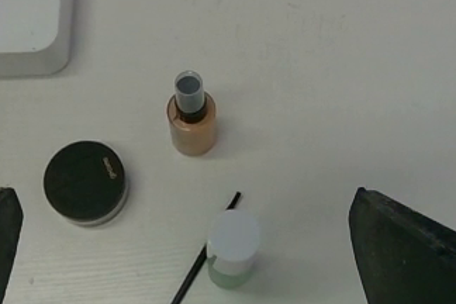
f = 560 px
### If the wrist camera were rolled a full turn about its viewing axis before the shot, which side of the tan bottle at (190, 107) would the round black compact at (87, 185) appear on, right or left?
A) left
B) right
A

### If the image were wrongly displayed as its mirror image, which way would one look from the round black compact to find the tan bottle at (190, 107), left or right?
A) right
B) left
B

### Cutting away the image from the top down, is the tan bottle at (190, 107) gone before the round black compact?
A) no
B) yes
B

